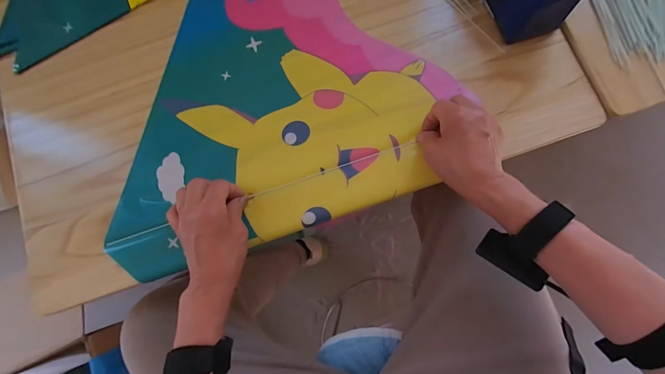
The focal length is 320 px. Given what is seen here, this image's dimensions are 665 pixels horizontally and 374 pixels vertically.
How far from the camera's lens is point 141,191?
0.442 meters

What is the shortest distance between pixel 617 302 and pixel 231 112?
45.2 cm

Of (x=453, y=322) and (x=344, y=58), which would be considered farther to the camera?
(x=344, y=58)

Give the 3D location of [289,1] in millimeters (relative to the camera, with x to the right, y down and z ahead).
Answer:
(-61, -267, 461)

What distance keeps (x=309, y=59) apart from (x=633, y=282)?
16.32 inches

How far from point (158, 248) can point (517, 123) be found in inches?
19.73

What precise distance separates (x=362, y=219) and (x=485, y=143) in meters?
0.605

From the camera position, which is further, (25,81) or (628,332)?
(25,81)

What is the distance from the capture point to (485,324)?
0.372 metres

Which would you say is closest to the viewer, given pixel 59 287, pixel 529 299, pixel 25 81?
pixel 529 299

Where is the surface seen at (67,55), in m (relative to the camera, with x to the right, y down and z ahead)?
(-0.376, -0.188, 0.456)

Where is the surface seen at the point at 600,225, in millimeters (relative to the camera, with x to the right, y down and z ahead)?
(749, 108, 898)

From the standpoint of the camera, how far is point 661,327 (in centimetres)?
23.8

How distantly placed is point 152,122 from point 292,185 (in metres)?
0.217

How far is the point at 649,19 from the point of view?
40.4cm

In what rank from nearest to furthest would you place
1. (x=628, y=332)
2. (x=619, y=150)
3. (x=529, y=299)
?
(x=628, y=332) < (x=529, y=299) < (x=619, y=150)

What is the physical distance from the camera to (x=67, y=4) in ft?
1.541

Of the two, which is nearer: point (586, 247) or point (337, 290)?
point (586, 247)

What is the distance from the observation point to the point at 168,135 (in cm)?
44.3

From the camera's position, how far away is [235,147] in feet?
1.422

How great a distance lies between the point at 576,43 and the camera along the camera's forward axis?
1.364ft

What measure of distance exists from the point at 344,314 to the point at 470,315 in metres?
0.533

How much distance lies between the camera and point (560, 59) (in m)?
0.421
